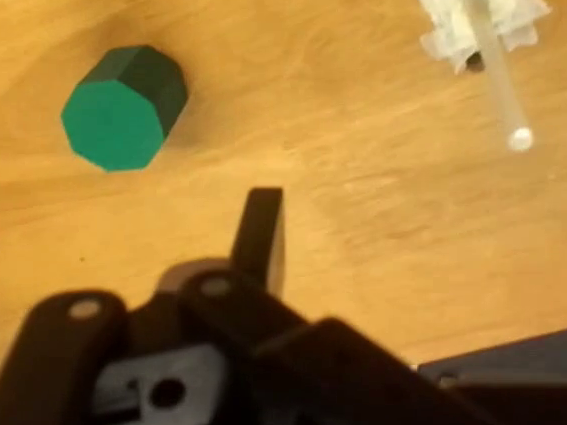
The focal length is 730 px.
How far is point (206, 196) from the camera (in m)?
0.327
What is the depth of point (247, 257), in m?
0.126
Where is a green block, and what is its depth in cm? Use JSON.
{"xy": [125, 103], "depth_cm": 26.4}
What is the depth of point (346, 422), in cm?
8.1
